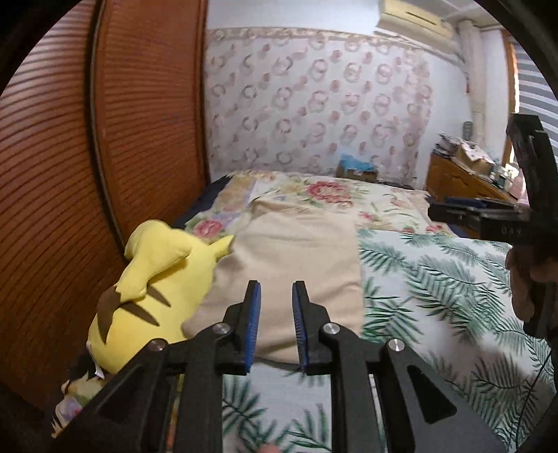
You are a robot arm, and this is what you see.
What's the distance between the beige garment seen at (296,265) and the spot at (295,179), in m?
1.14m
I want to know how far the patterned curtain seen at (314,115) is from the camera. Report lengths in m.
1.75m
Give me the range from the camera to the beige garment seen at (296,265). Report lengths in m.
0.23m
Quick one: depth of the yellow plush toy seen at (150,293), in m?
0.33m
